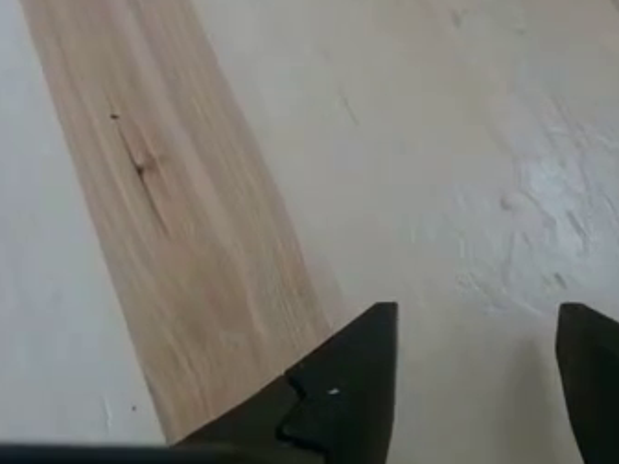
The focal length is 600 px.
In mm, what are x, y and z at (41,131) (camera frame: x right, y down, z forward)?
(-60, -23, 150)

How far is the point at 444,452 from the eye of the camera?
0.117 meters

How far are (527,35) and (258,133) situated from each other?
6.8 cm

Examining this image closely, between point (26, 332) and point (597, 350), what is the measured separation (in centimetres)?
11.5

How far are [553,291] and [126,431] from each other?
0.092 metres

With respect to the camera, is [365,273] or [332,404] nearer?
[332,404]

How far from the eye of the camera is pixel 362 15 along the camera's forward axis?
5.70 inches

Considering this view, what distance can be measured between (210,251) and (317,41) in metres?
0.056

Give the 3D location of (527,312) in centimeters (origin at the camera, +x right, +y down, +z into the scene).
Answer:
(4.6, 1.7, 12.0)

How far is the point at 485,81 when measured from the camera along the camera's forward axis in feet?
0.443

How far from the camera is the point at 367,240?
0.130m

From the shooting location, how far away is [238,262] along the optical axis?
134 mm

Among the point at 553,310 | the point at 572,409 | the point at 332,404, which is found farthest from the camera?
the point at 553,310

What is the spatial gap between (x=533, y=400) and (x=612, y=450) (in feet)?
0.133

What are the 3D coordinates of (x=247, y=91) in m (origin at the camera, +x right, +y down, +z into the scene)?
(-0.014, -0.033, 0.144)

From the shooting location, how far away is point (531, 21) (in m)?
0.137

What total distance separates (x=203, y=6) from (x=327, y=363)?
107mm

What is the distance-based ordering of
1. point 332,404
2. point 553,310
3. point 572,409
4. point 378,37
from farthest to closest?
point 378,37 > point 553,310 > point 572,409 > point 332,404

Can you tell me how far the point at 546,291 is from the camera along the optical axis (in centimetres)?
12.1

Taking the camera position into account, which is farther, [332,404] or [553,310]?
[553,310]

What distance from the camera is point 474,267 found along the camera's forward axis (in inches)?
4.91

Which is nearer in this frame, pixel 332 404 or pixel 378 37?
pixel 332 404

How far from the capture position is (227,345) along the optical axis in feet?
0.426
